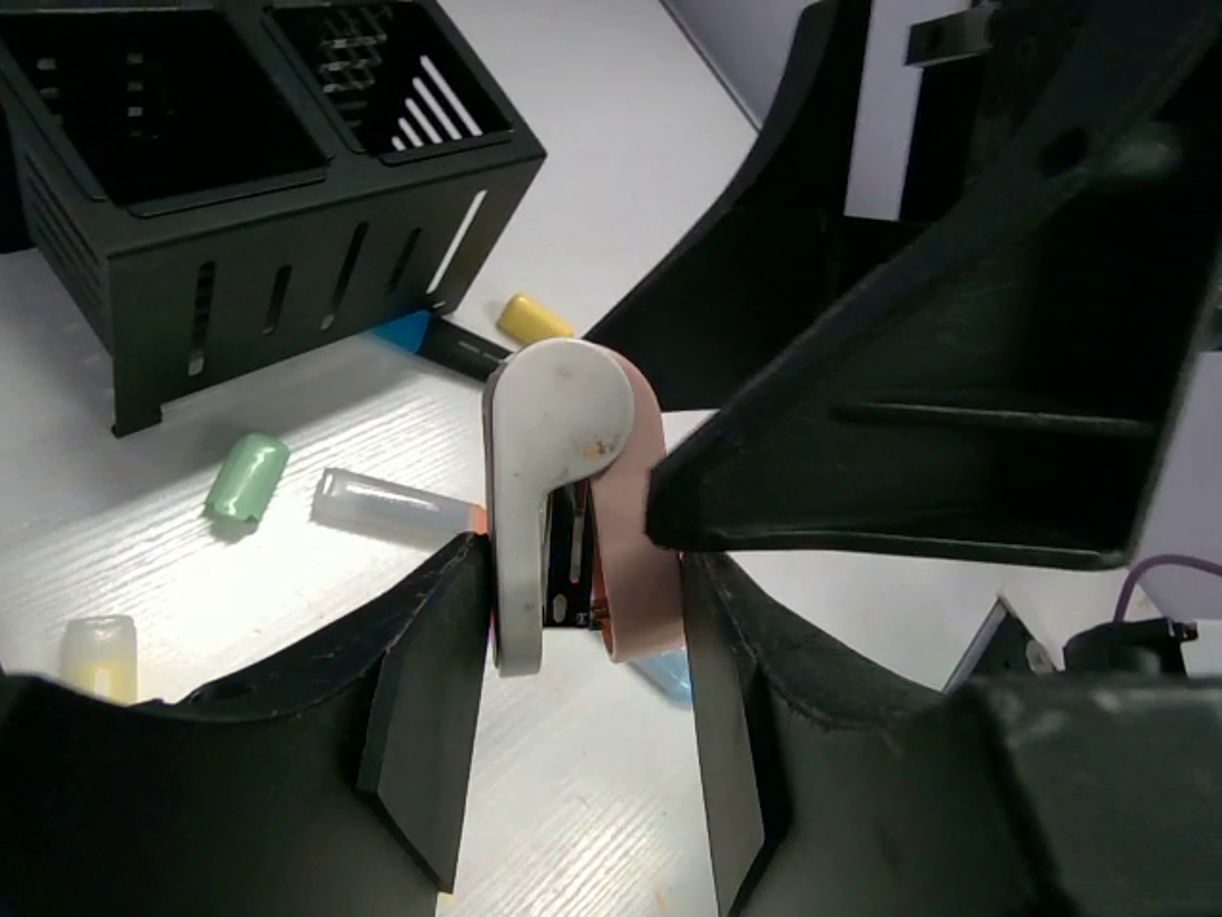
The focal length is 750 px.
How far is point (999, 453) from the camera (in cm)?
12.5
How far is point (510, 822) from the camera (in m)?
0.340
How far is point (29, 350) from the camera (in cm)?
31.5
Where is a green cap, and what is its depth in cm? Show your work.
Position in the image: (249, 478)
Endpoints: (229, 518), (270, 436)
Size in pixels = √((270 − 229)² + (518 − 436)²) = 92 px
Real size ≈ 4.2 cm
Distance from the camera = focal length × real size ÷ size in pixels = 750 × 4.2 ÷ 92 = 34.2 cm
